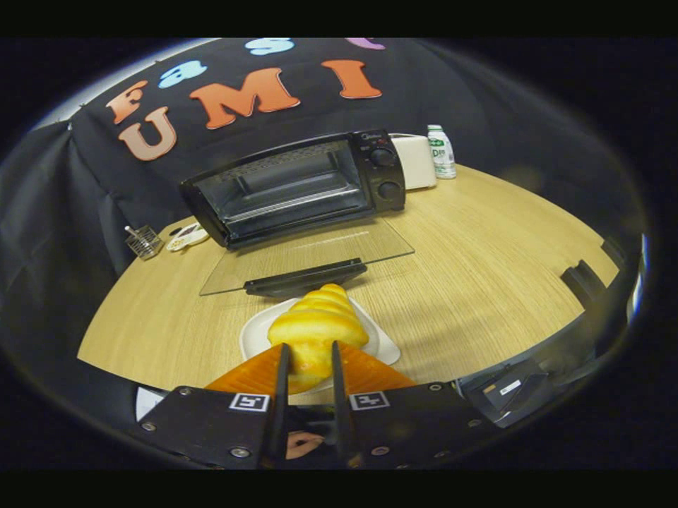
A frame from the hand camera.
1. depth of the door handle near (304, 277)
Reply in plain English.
Estimated at 10.1 in.
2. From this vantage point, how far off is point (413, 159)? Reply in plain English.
Somewhere near 17.4 in.
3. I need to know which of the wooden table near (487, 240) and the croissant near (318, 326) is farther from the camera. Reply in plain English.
The wooden table is farther.
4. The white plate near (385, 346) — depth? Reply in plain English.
Its depth is about 7.9 in.
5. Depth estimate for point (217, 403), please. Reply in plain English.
Around 2.4 in.
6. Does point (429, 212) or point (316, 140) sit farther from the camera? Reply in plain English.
Point (429, 212), it's more distant.
